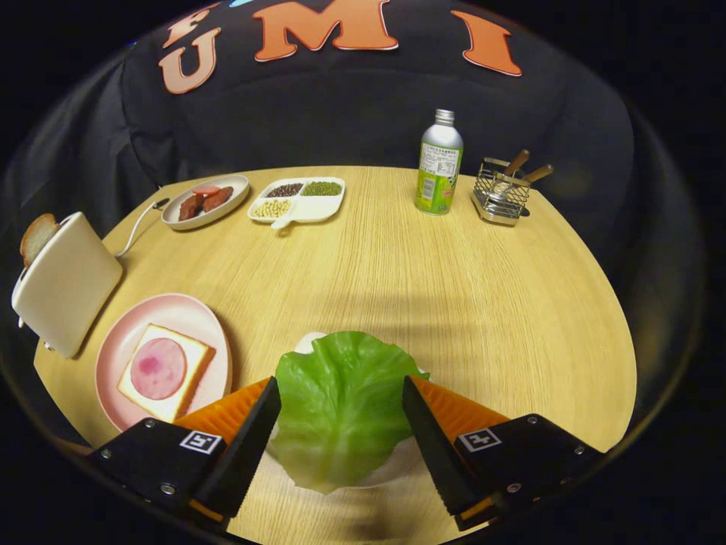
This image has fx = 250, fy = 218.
- What's farther from the viewpoint: the lettuce leaf near (339, 409) or the bottle near (438, 162)? Tell me briefly.
- The bottle, by depth.
- Distance, the lettuce leaf near (339, 409) to the bottle near (438, 162)? Tell me briefly.
- approx 334 millimetres
- Is the bread slice near (184, 385) nearer the camera than the surface at (480, 141) is?
- yep
